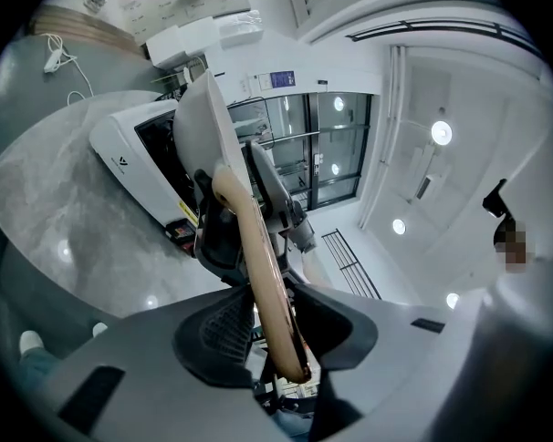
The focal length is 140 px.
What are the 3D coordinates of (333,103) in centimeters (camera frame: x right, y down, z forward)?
(122.4, -250.6, 226.8)

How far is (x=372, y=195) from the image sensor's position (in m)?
3.91

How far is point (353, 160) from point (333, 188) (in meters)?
1.02

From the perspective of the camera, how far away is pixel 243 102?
1.85 meters

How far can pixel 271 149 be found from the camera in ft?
9.08

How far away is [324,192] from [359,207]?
1.63 meters

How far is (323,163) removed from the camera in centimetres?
338.1

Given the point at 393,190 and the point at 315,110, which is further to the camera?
the point at 393,190

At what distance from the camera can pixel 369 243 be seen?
4.69 m

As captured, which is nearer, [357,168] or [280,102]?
[280,102]

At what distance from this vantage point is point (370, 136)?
2.87 metres

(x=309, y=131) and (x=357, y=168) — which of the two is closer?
(x=309, y=131)

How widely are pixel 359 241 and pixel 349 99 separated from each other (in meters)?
4.59

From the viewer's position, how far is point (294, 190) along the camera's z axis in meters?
3.79

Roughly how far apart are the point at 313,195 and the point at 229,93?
10.727 ft

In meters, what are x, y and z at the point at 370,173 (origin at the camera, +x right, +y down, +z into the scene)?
(2.818, -1.405, 3.519)

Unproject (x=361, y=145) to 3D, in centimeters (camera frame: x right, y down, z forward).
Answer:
(237.6, -209.7, 318.0)

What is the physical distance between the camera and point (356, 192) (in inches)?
171.32

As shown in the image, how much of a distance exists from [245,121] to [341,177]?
3094mm

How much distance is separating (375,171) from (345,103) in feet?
7.17

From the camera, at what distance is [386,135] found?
2.59m
